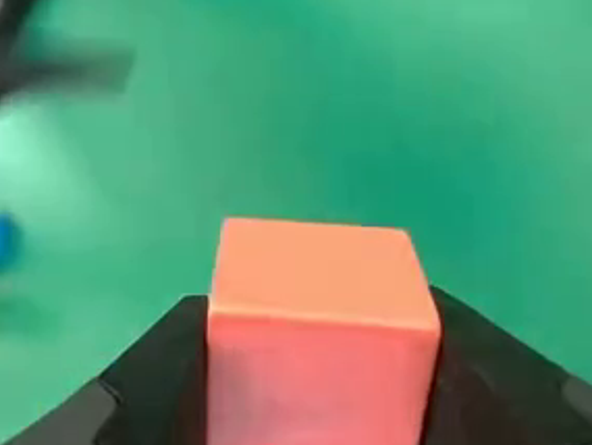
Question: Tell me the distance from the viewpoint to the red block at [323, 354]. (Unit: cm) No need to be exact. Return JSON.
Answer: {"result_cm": 9}

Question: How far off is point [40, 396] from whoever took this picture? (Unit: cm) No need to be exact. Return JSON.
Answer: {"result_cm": 36}

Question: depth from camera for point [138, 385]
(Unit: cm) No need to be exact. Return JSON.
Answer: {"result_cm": 7}

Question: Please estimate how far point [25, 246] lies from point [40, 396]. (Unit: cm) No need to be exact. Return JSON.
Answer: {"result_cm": 10}

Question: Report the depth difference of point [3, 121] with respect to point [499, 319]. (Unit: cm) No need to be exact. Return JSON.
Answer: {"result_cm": 24}

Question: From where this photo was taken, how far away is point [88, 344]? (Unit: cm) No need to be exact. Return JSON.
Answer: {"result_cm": 35}

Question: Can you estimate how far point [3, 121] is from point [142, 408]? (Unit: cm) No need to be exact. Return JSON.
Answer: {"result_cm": 44}

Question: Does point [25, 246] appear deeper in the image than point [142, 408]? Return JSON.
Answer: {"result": true}

